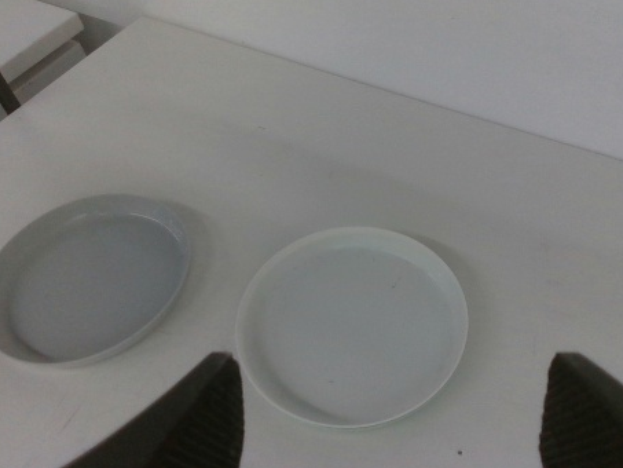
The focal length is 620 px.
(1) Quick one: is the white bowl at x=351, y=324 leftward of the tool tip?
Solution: Yes.
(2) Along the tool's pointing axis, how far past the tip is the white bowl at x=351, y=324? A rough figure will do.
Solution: Roughly 36 centimeters.
